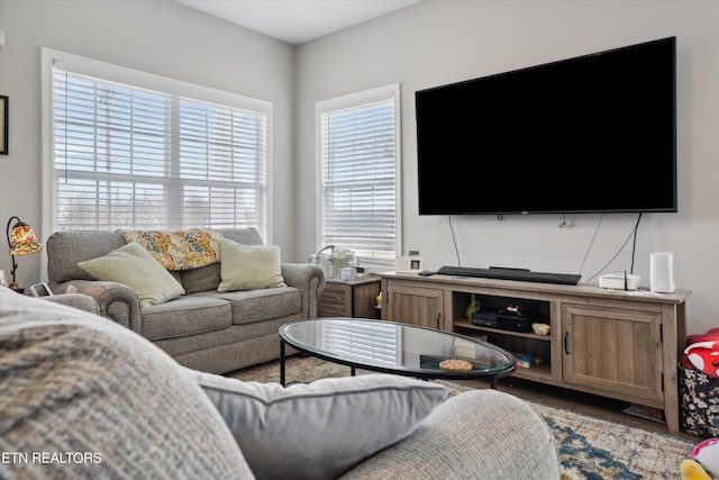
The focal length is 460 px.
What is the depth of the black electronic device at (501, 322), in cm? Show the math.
Edge pixels: (471, 315), (532, 323)
Real size ≈ 39.2 cm
Size in the image = √((532 - 471)² + (323 - 315)²) = 62 px
Depth = focal length · real size / size in the image = 460 · 39.2 / 62 = 290.8 cm
